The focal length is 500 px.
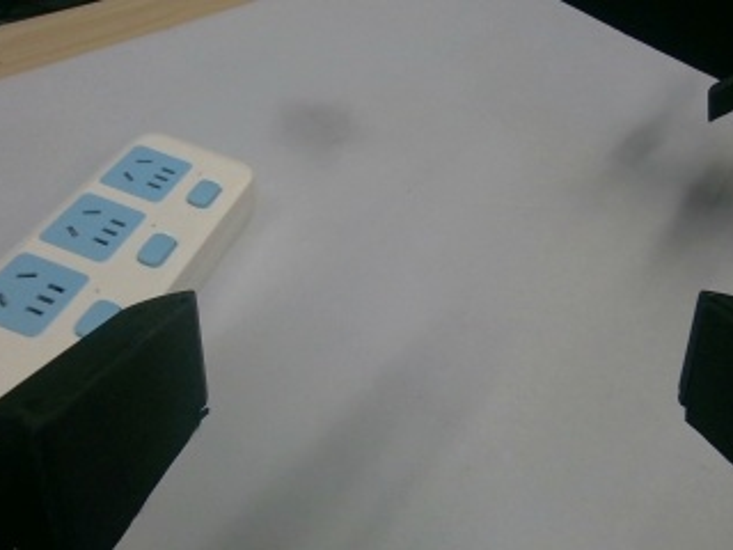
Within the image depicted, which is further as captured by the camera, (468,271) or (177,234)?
(468,271)

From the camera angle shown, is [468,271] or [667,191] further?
[667,191]

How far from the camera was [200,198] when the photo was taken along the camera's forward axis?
26.2 cm

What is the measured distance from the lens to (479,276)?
29.9 cm

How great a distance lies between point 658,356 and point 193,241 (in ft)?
0.88

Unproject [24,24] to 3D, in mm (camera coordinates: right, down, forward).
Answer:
(-262, -193, 395)

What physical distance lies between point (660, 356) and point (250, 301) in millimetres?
238

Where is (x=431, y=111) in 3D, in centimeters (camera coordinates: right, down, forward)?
(5.2, -12.9, 38.9)

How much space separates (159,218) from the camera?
0.25 metres

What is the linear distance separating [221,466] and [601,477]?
18.0 centimetres

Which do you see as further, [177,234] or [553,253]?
[553,253]

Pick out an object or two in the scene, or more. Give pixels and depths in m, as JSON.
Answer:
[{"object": "power strip", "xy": [83, 260], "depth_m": 0.231}]

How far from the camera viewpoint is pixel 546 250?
32.0 cm

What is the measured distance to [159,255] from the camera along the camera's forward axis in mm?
237

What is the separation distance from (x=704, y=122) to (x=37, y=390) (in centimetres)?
54.3

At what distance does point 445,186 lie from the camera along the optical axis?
0.34 metres

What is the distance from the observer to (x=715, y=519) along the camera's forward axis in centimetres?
23.0

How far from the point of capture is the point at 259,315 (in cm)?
26.4
